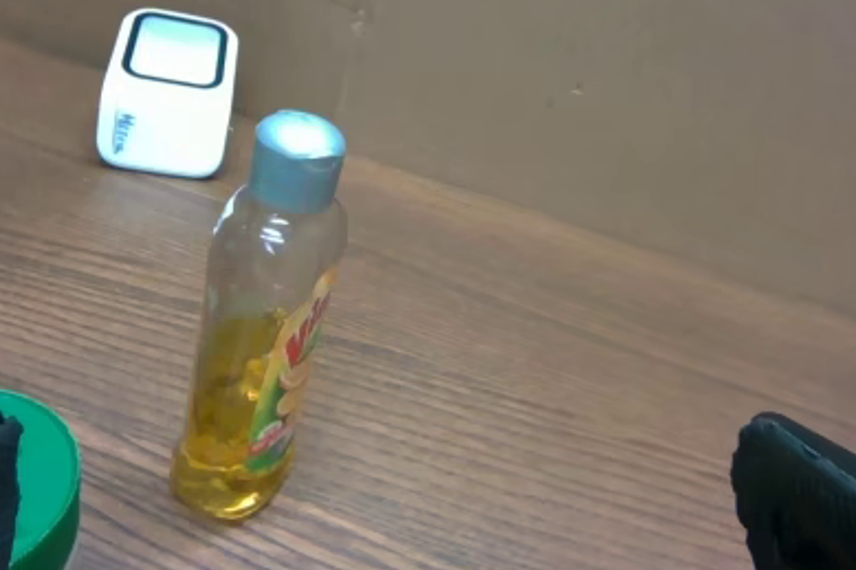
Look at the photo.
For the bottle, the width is 40mm.
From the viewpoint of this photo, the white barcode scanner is 509mm away.
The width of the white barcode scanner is 87mm.
